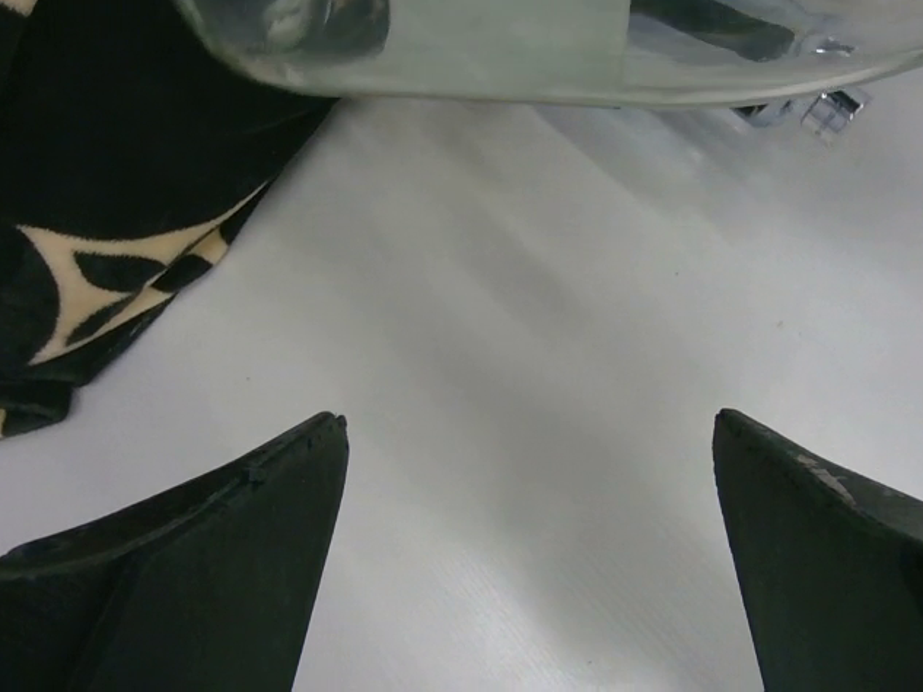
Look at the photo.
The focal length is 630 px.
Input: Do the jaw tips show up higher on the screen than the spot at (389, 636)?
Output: Yes.
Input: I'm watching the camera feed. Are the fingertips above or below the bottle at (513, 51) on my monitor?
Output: The fingertips appear below the bottle at (513, 51) in the photo.
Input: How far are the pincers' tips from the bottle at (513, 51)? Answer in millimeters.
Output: 109mm, roughly.
